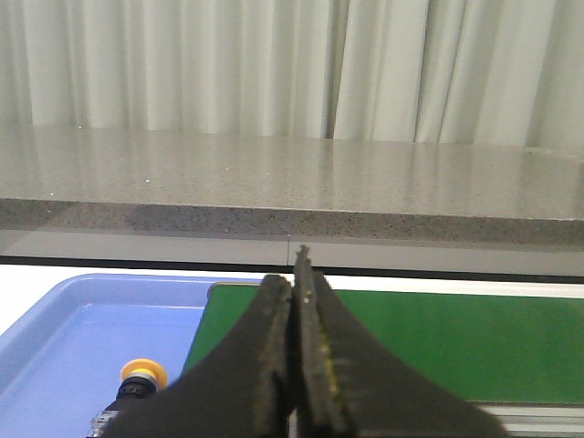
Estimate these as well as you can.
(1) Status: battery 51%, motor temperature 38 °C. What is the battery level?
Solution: 51%
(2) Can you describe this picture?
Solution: A dark, blurry pointed shape is in front of a green panel and a blue tray-like surface holding a small black and orange object, with a speckled grey-brown ledge and a pale corrugated wall behind.
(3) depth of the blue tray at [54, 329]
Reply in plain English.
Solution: It's 0.467 metres away.
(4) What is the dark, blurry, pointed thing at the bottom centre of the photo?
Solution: It looks like part of the gripper that the camera is mounted on.
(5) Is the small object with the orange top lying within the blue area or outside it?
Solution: It is lying within the blue area.
